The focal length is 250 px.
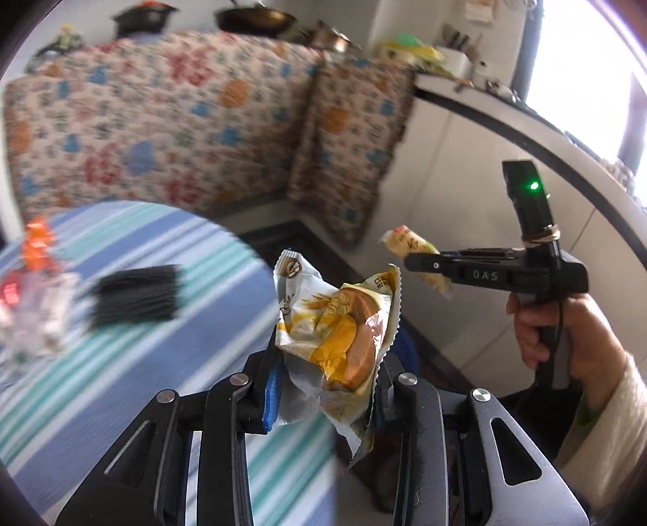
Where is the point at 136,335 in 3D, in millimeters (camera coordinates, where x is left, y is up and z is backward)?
(176, -63, -182)

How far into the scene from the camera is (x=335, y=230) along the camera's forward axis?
2.615 ft

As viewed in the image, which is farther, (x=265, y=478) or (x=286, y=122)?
(x=286, y=122)

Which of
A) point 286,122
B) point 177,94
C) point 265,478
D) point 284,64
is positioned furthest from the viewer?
point 286,122

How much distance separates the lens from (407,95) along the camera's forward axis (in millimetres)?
468

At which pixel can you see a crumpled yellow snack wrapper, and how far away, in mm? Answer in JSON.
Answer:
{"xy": [336, 340], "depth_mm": 83}

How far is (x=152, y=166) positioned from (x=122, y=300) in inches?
18.52

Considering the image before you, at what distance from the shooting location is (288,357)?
0.089 m

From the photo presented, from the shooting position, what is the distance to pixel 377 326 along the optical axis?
84mm

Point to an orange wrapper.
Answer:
(39, 247)

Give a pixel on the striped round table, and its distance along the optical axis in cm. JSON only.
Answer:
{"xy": [133, 355], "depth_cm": 16.7}

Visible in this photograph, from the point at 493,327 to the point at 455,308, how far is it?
12.0 cm

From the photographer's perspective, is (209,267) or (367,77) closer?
(209,267)

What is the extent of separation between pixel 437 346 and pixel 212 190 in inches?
31.63

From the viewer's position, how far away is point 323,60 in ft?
1.772

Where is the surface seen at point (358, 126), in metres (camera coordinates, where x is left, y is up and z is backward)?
(-0.098, 0.381, -0.583)

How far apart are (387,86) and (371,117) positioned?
98mm

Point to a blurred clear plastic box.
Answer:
(35, 308)

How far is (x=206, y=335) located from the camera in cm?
20.8

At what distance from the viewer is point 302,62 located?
51.3 centimetres

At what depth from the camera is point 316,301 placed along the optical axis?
99 millimetres
